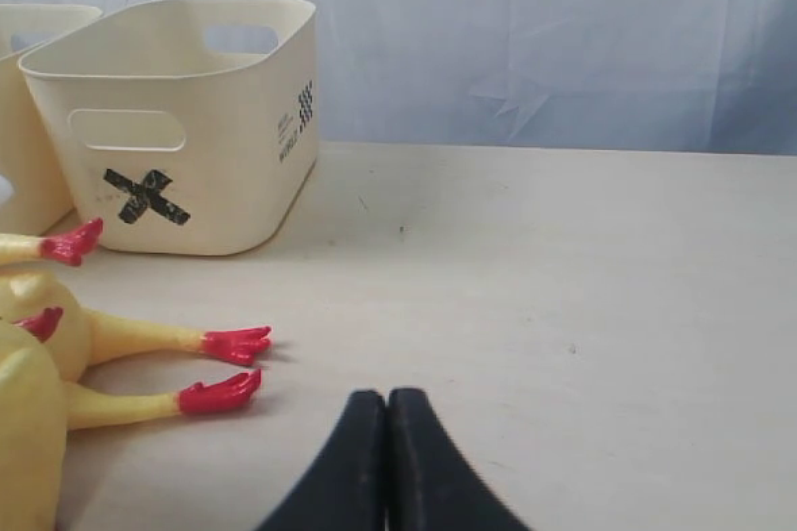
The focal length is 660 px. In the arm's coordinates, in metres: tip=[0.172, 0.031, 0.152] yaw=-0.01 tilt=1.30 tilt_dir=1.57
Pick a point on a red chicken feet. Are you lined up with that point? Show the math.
Red chicken feet: pixel (66, 247)
Where the gripper would land if it went straight down: below the image
Gap right in the image ≈ -0.157 m
Gap up in the image ≈ 0.192 m
Image right, in the arm's axes = (cos(yaw), sin(yaw)) = (cos(-0.01), sin(-0.01)) = (1.000, -0.010)
Image up, in the arm's axes = (-sin(yaw), cos(yaw)) = (0.010, 1.000)
Move = gap right * image right + gap up * image up = -0.157 * (1.000, -0.010) + 0.192 * (0.010, 1.000) = (-0.155, 0.194) m
Target = tip + move = (0.172, 0.031) + (-0.155, 0.194) = (0.017, 0.225) m
Distance to move = sqrt((-0.155)^2 + 0.194^2) = 0.248 m
Lined up (within 0.02 m)? 0.248 >= 0.02, so no
